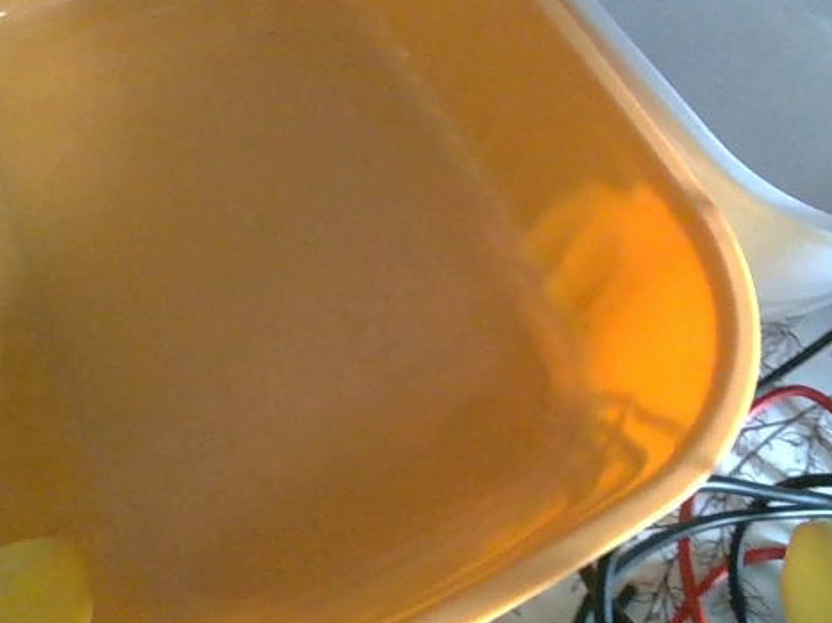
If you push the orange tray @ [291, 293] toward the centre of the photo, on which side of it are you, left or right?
left
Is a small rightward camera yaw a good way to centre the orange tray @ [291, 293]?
no
